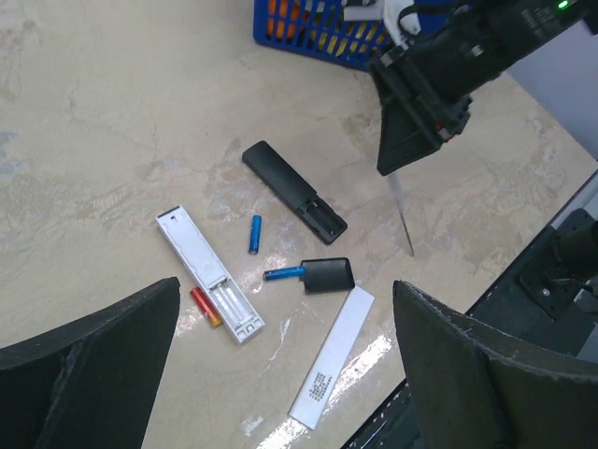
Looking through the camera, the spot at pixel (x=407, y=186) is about nineteen inches away.
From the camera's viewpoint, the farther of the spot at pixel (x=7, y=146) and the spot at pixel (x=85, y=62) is the spot at pixel (x=85, y=62).
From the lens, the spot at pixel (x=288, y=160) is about eighteen inches away.
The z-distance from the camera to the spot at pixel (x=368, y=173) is nineteen inches.
